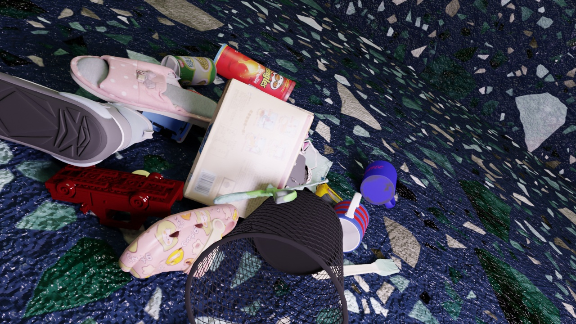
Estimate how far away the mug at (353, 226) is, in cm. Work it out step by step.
Edges: (343, 200), (354, 250)
Real span across the line of sight ~ 9.7 cm
Span in pixels = sqrt((354 - 343)**2 + (250 - 200)**2) = 51 px
Focal length ~ 410 px
Distance from the camera = focal length * real span / span in pixels = 410 * 9.7 / 51 = 78.0 cm
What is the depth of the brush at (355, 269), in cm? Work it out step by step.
Edges: (312, 274), (399, 269)
Real span across the line of sight ~ 16.0 cm
Span in pixels = sqrt((399 - 312)**2 + (274 - 269)**2) = 87 px
Distance from the camera = focal length * real span / span in pixels = 410 * 16.0 / 87 = 75.4 cm
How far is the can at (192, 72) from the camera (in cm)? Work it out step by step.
Edges: (161, 64), (215, 67)
Real span across the line of sight ~ 12.8 cm
Span in pixels = sqrt((215 - 161)**2 + (67 - 64)**2) = 54 px
Distance from the camera = focal length * real span / span in pixels = 410 * 12.8 / 54 = 97.2 cm
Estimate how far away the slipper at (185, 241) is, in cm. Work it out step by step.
Edges: (120, 267), (237, 210)
Real span across the line of sight ~ 17.9 cm
Span in pixels = sqrt((237 - 120)**2 + (267 - 210)**2) = 130 px
Distance from the camera = focal length * real span / span in pixels = 410 * 17.9 / 130 = 56.5 cm
